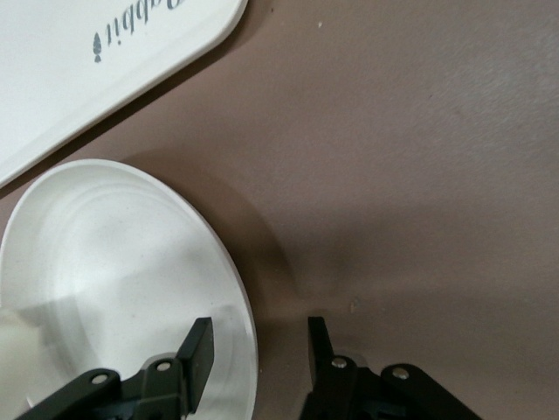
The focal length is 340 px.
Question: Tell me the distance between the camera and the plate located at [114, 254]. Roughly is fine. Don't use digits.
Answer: two hundred twelve millimetres

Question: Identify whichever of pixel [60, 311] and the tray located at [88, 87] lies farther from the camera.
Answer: pixel [60, 311]

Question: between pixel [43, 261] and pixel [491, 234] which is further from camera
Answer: pixel [43, 261]

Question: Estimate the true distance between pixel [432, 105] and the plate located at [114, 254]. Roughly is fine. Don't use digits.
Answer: one hundred ninety-six millimetres

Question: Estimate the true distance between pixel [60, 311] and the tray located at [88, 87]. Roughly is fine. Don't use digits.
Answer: one hundred fifty-six millimetres

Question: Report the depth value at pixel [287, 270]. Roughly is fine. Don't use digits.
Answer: one hundred sixty-eight millimetres

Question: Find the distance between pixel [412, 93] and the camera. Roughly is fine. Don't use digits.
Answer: one hundred thirty-seven millimetres

